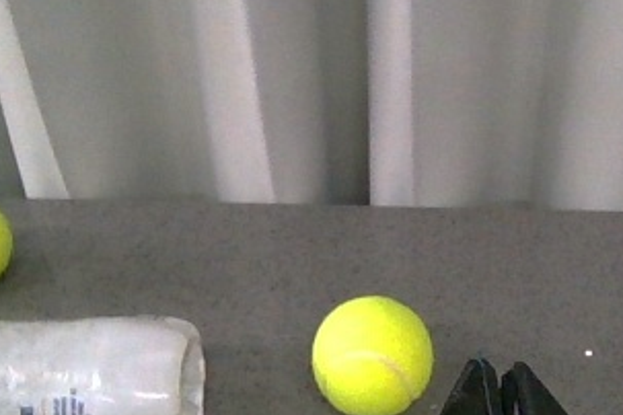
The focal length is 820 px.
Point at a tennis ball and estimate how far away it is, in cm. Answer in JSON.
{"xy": [373, 354], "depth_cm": 43.3}
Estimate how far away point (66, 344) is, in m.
0.420
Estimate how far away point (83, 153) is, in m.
0.638
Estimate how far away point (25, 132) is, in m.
0.618
